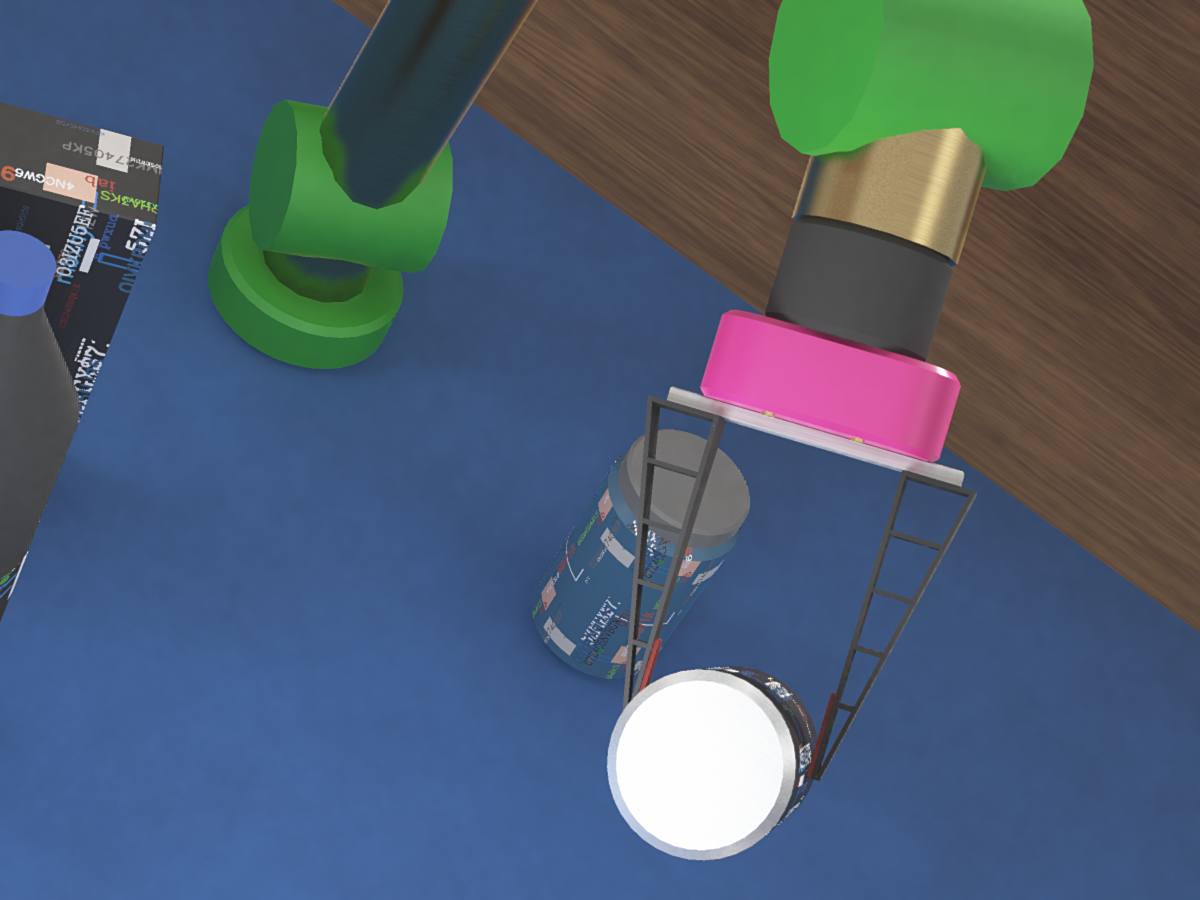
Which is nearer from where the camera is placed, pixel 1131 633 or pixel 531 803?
pixel 531 803

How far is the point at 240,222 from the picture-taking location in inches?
56.63

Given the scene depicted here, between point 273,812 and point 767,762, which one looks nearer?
point 767,762

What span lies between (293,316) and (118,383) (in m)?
0.105

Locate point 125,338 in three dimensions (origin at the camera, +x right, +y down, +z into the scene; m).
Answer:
(-0.262, -0.062, 1.394)

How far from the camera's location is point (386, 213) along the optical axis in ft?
4.497

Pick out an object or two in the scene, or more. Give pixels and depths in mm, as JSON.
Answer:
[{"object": "jar", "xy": [604, 555], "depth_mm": 1310}]

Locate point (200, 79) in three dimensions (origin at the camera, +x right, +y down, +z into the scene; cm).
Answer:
(-24.7, -22.9, 155.9)

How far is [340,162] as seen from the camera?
1.346 metres

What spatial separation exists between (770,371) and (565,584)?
1.458 ft

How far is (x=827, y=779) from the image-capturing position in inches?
54.77

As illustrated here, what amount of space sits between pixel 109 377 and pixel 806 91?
1.854 feet

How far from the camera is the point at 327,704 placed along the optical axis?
128.7cm

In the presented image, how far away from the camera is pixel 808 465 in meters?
1.553

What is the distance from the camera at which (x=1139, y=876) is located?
1.439m

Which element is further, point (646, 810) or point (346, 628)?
point (346, 628)

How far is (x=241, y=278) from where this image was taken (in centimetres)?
141.1

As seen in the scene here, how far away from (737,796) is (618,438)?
643mm
